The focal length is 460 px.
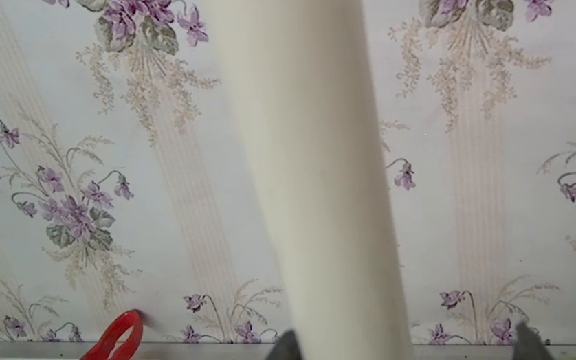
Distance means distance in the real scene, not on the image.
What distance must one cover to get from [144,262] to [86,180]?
87 millimetres

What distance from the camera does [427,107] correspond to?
31.6cm

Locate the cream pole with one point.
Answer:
(311, 112)

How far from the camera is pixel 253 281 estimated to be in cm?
45.9

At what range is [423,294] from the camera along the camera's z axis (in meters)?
0.404

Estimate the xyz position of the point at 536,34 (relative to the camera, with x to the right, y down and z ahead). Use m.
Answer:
(0.159, -0.086, 0.262)

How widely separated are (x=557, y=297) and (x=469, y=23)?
0.770 ft

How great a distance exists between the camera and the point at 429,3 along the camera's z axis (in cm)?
27.5

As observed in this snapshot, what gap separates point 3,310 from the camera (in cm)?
56.8

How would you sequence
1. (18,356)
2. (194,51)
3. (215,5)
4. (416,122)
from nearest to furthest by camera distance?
1. (215,5)
2. (416,122)
3. (194,51)
4. (18,356)

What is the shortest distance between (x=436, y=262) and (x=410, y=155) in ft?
0.320

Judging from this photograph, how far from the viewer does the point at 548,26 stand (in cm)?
25.7

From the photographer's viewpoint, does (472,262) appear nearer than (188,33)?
No

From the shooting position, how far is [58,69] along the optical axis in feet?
1.290

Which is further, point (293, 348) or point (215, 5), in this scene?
point (293, 348)

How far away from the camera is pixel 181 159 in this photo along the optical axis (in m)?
0.413

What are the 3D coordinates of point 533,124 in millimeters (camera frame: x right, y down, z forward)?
(171, -34, 296)

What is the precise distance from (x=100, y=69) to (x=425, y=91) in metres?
0.244
